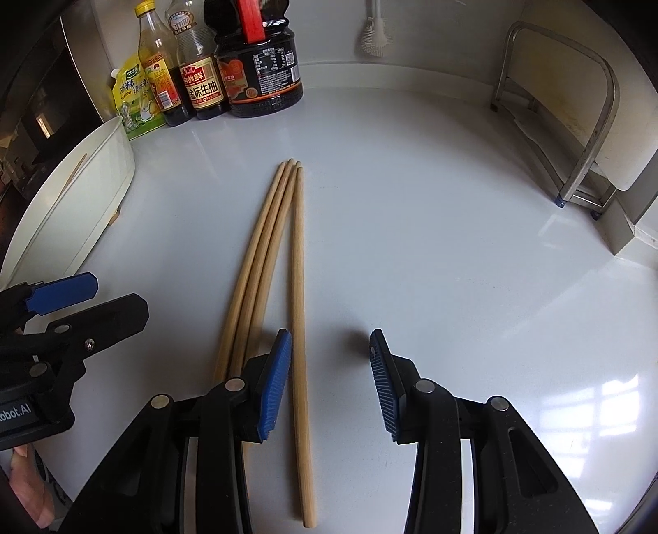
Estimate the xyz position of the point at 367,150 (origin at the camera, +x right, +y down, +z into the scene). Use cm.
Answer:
(3.3, -11.6, 20.6)

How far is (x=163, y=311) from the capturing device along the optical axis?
5.70 inches

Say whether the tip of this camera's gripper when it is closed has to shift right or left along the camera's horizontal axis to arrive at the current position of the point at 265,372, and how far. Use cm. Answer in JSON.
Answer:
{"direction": "left", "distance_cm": 2.6}

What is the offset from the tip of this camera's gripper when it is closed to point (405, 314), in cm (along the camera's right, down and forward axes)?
(4.0, -1.7, 0.5)

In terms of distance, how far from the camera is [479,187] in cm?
17.9

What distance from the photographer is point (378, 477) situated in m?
0.095

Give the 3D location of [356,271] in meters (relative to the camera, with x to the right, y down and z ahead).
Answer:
(0.015, -0.005, 0.149)

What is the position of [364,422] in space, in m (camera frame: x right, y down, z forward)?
(0.016, 0.070, 0.109)

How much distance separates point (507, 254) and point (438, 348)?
3.54 inches

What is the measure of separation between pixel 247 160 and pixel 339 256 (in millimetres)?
144

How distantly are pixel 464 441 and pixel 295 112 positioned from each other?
1.148 feet

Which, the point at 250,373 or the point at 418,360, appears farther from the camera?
the point at 418,360

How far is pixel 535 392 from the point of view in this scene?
10.3 cm

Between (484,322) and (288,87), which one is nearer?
(484,322)

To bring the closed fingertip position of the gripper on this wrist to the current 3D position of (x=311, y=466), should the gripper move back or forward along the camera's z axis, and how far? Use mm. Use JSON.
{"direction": "back", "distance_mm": 29}

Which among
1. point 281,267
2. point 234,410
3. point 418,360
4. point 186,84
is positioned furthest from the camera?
point 186,84

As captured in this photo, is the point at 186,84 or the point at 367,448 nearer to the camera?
the point at 367,448

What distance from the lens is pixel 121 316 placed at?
82mm

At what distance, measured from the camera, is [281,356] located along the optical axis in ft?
0.331

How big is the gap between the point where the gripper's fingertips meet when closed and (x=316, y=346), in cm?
0.8

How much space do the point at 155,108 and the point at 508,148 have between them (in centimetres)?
54.3

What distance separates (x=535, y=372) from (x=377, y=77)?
1.279ft

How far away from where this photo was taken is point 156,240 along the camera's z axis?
176 millimetres

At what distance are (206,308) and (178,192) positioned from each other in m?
0.138

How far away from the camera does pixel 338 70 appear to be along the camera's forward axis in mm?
272

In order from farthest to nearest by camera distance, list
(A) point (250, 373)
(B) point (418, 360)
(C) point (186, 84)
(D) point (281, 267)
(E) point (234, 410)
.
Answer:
1. (C) point (186, 84)
2. (D) point (281, 267)
3. (B) point (418, 360)
4. (A) point (250, 373)
5. (E) point (234, 410)

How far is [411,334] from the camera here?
0.422 ft
